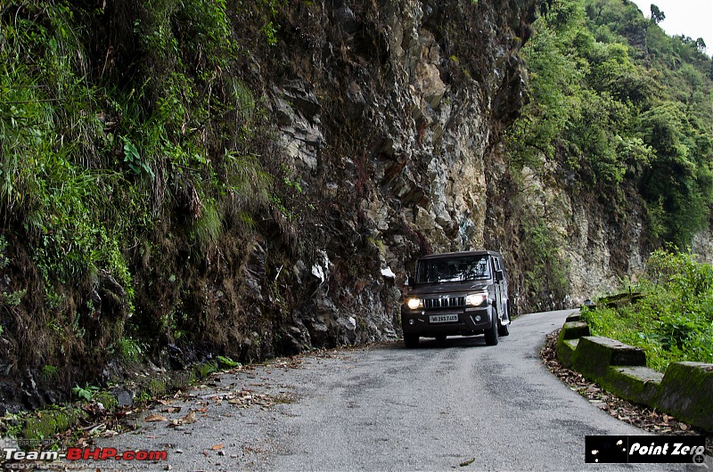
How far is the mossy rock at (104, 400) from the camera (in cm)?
556.6
